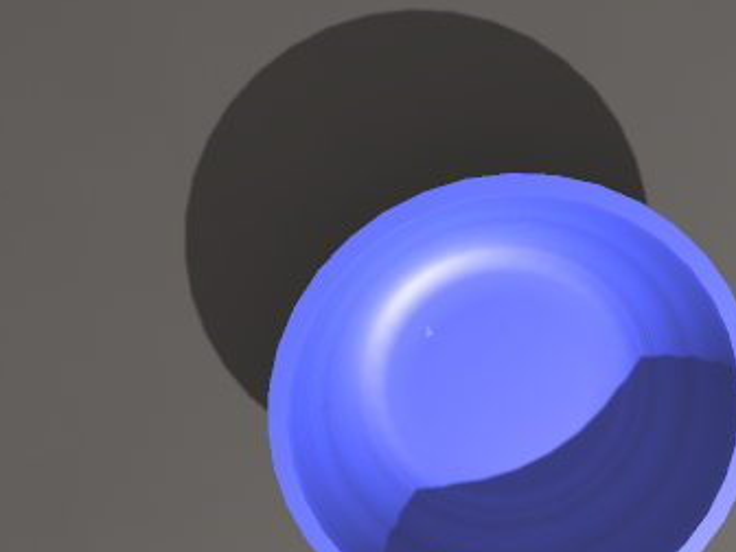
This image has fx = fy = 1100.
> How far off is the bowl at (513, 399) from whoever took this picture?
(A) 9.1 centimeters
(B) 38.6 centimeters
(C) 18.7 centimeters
C
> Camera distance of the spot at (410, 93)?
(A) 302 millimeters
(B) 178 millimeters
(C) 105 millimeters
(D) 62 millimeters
B
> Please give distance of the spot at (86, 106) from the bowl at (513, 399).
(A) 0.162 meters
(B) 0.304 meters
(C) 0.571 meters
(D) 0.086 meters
D
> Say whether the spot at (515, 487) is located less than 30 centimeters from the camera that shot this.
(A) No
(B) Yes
B
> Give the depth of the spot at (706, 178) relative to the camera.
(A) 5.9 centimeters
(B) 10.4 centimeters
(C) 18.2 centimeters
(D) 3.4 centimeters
C
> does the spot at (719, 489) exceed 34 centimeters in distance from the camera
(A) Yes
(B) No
B
